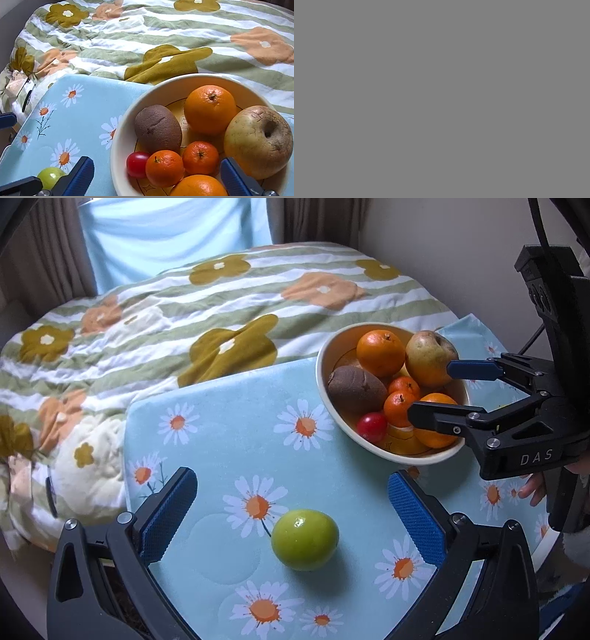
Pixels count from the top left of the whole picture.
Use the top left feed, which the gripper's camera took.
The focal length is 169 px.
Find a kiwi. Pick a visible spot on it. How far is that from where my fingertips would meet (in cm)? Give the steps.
Where the fingertips would meet: pixel (157, 160), depth ≈ 12.9 cm
Kiwi: pixel (158, 128), depth ≈ 17.3 cm
Forward = object depth − fingertip depth = 17.3 − 12.9 = 4.4 cm
Right of the fingertips ≈ 0.1 cm
Down from the fingertips ≈ -2.1 cm
Total distance = √(forward² + right² + down²) = √(4.4² + 0.1² + (-2.1)²) = 4.9 cm
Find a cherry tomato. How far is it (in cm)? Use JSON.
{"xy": [137, 164], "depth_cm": 16.6}
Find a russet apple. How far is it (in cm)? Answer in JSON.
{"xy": [259, 141], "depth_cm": 11.6}
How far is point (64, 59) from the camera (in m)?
0.730
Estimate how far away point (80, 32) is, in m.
0.836
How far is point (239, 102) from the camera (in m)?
0.198
